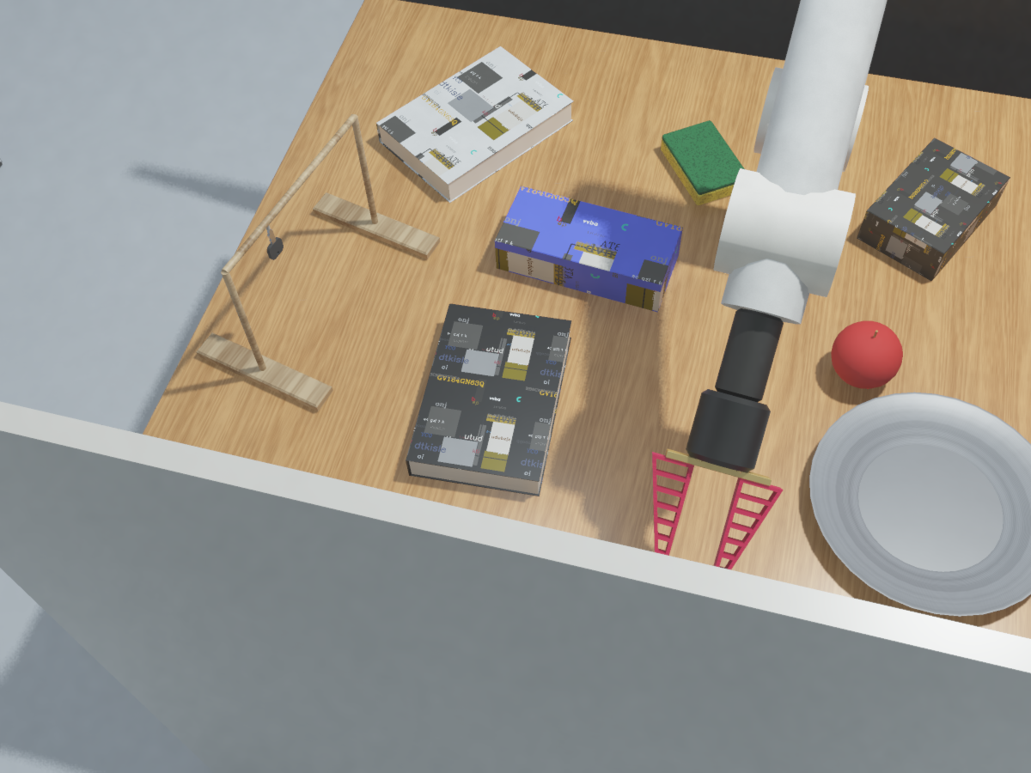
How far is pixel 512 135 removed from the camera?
1366 mm

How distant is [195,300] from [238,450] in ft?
3.642

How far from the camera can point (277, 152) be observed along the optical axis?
2.415 meters

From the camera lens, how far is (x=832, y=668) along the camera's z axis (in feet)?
2.261

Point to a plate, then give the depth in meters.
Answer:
(928, 502), 1.116 meters

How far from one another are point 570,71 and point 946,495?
72.9 cm

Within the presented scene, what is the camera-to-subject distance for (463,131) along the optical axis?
137.1 centimetres

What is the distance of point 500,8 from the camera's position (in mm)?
1649

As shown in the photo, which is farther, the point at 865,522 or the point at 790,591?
the point at 865,522

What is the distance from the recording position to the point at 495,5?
164.8 cm

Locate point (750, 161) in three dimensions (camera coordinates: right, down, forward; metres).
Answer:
(0.292, -0.280, 1.378)

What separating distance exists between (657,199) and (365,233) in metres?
0.355

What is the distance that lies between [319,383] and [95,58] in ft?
5.774

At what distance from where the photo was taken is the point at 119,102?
8.237 feet

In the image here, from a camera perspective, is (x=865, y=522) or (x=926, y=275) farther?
(x=926, y=275)

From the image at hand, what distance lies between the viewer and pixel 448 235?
4.349ft

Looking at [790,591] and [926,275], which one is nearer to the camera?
[790,591]

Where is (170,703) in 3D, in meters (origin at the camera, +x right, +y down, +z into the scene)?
(-0.406, 0.374, 1.307)
